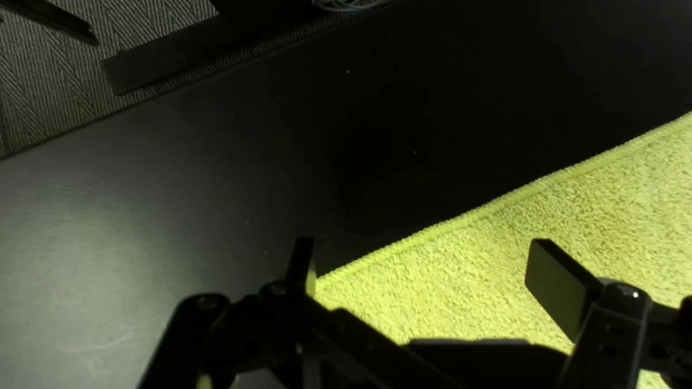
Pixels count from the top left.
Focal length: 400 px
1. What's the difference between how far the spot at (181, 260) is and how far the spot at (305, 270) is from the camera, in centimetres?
My estimate is 5.7 centimetres.
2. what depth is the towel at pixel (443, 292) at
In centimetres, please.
About 20.2 centimetres from the camera.
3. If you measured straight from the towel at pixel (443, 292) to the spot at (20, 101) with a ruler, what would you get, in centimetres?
Estimated: 99.7 centimetres.
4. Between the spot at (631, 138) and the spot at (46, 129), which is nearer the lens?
It looks like the spot at (631, 138) is nearer.
